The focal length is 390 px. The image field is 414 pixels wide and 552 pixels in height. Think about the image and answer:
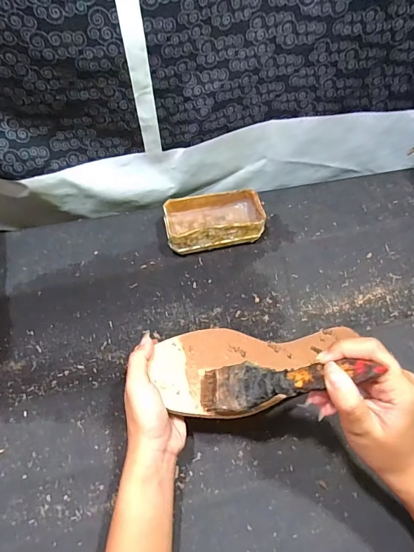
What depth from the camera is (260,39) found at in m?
0.60

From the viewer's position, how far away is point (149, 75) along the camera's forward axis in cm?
57.8

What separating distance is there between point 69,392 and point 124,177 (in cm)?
42.3

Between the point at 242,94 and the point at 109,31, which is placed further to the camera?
the point at 242,94

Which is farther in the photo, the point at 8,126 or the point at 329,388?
the point at 8,126

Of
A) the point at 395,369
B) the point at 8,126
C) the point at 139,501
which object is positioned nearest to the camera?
the point at 395,369

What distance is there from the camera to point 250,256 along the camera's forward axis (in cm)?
52.3

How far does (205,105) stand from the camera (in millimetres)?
650

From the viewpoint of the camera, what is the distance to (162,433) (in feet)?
1.09

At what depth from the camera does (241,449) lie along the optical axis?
39.2 cm

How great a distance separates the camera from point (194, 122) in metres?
0.67

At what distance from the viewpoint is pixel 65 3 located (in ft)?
1.58

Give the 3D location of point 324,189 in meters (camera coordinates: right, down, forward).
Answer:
(0.173, -0.127, 0.578)

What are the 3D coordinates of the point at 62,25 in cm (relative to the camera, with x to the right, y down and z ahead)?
(-18.3, -31.8, 49.9)

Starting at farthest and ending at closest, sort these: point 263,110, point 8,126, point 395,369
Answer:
point 263,110 > point 8,126 > point 395,369

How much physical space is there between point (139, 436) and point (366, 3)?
0.67 meters

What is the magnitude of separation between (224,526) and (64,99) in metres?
0.59

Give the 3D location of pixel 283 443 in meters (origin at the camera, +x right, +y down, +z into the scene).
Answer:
(0.077, 0.168, 0.394)

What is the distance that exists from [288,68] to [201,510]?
65.0cm

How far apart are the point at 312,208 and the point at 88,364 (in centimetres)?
36.6

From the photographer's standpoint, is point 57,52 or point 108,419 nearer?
point 108,419

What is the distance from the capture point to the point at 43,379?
1.490 feet

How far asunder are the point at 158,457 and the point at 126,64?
0.51 meters
